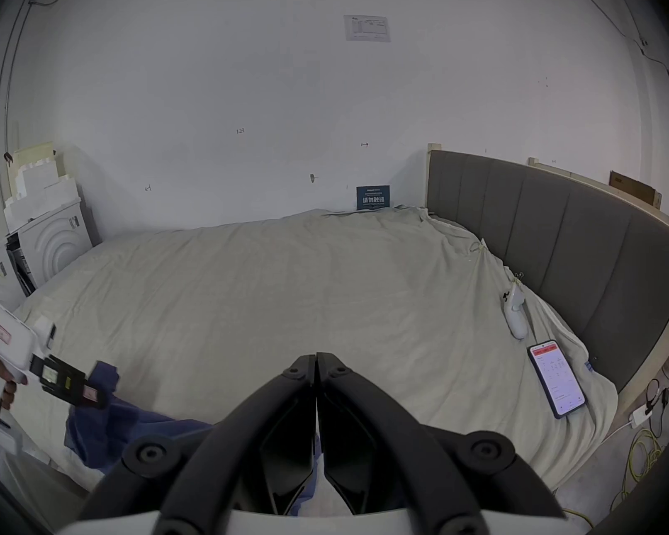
which nearer the surface at column 271, row 273 or the surface at column 355, row 194:
the surface at column 271, row 273
the surface at column 183, row 210 depth from viewpoint:
112.0 centimetres
camera-to-surface at column 259, row 235 distance:
91.3 centimetres
the surface at column 168, row 309 depth value:
50.4 centimetres
larger camera distance the surface at column 511, row 188 or the surface at column 361, row 347:
the surface at column 511, row 188
